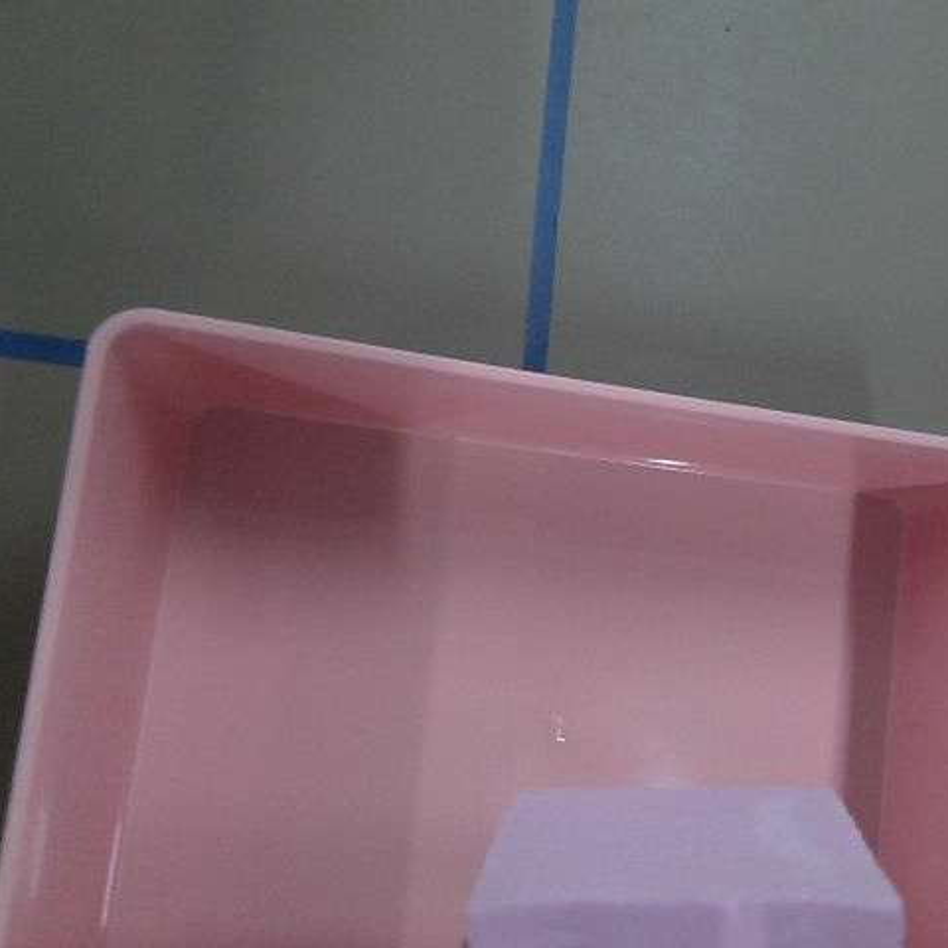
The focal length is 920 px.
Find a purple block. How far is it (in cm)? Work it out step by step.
Pixel: (587, 868)
Endpoints: (484, 868), (877, 868)
Size in the image = 877 - 484 = 393 px
Real size ≈ 6.3 cm
Distance from the camera = focal length · real size / size in the image = 920 · 6.3 / 393 = 14.7 cm
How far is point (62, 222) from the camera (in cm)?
33.6
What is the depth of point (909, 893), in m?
0.39
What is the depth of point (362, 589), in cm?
35.3
